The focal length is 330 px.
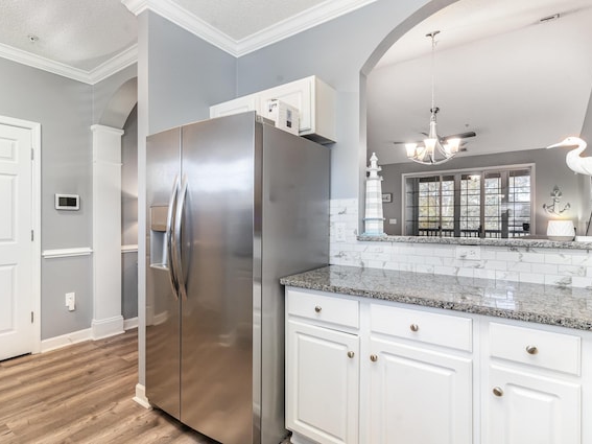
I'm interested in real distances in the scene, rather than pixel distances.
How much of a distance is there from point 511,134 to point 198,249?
6.05 metres

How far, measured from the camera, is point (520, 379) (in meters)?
1.16

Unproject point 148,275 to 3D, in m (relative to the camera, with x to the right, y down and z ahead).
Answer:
(-0.92, 0.33, 2.03)

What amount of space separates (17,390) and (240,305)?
2.00 m

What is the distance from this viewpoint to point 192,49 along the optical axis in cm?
240

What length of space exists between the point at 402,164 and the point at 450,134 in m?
1.93

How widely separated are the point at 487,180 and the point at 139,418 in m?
7.10

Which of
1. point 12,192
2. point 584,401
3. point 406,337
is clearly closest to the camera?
point 584,401

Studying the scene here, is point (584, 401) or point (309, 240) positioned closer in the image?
point (584, 401)

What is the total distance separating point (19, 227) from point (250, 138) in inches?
101

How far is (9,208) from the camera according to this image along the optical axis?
9.15 ft

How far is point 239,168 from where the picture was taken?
5.34ft

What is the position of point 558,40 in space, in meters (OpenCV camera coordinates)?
(2.67, -1.85, 3.42)

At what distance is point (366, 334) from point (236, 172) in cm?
98

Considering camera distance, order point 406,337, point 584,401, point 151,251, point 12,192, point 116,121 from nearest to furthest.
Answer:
point 584,401, point 406,337, point 151,251, point 12,192, point 116,121

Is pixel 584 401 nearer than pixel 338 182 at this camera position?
Yes

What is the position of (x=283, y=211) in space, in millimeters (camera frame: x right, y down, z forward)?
(-68, -56, 1766)

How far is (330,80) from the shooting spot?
227 centimetres

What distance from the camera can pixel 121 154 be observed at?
11.6 feet

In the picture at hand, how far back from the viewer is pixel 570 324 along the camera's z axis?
1077 mm

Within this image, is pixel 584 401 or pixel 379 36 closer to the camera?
pixel 584 401

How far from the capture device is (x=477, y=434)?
4.08 ft

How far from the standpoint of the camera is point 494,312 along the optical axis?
1.19 metres
